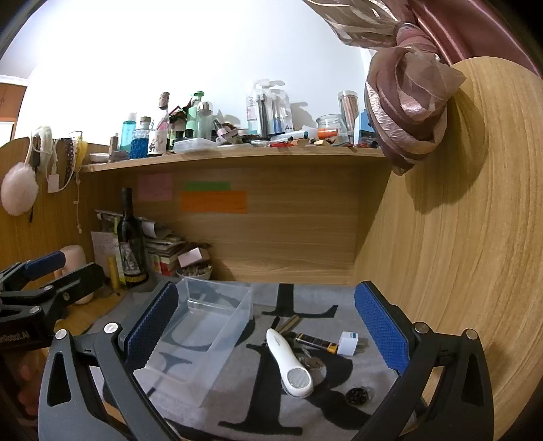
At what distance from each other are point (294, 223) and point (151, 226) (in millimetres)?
395

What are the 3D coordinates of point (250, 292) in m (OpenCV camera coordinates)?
(-0.030, 0.138, 0.405)

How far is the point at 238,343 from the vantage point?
0.34m

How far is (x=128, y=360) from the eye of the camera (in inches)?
2.01

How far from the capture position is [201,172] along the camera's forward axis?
0.58 meters

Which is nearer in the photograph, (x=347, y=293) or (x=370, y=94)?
(x=370, y=94)

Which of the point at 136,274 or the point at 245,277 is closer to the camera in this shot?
the point at 136,274

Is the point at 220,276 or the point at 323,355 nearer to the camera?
the point at 323,355

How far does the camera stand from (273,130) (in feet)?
1.66

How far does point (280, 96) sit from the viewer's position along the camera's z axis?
19.11 inches

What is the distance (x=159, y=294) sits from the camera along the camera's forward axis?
0.276 feet

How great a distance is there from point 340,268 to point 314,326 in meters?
0.25

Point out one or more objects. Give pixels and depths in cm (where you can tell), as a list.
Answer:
- round dark lid [358, 395]
- small white cube [349, 343]: 29.2 cm
- tied curtain [404, 112]: 13.3 cm
- brass tube [288, 322]: 39.9 cm
- wooden side panel [441, 254]: 19.3 cm

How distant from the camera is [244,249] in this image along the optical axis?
61.0cm

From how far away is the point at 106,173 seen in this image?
1.715 feet

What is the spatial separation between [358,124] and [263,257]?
1.442 feet

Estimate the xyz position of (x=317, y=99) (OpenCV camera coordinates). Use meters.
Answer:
(0.154, -0.371, 0.527)

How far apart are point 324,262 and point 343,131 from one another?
0.37m
